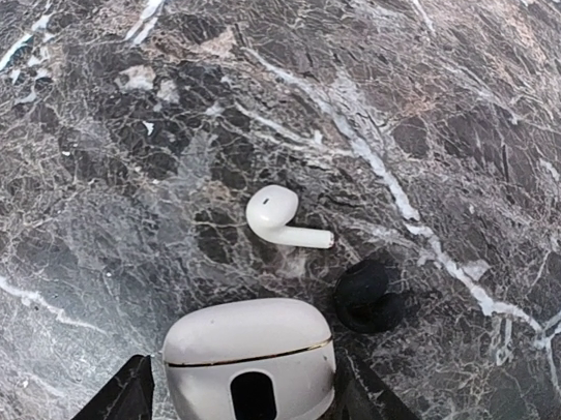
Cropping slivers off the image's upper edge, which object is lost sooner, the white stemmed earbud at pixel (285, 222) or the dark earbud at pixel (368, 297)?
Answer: the white stemmed earbud
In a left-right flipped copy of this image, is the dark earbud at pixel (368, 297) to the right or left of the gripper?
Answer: left
